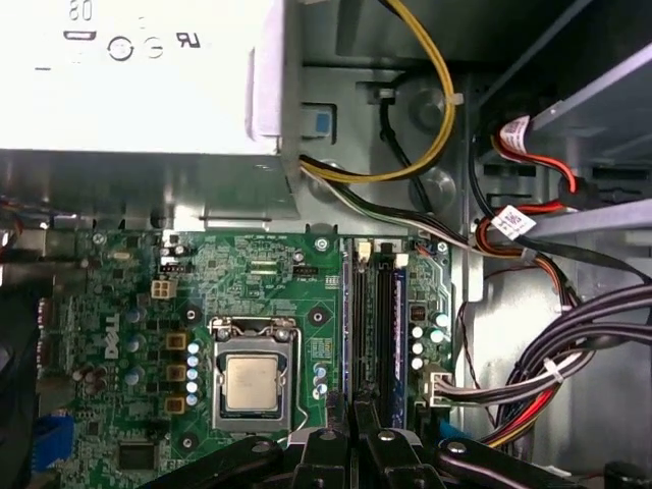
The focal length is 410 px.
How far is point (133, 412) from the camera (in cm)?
23.5
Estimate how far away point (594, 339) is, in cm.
18.4
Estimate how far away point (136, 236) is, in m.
0.24
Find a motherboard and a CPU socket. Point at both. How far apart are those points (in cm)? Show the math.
Motherboard: pixel (198, 341), depth ≈ 23.7 cm
CPU socket: pixel (255, 369), depth ≈ 23.2 cm
Difference across the image ≈ 3.7 cm
Depth difference = 23.7 - 23.2 = 0.5 cm
Distance = √(difference across the image² + depth difference²) = √(3.7² + 0.5²) = 3.7 cm
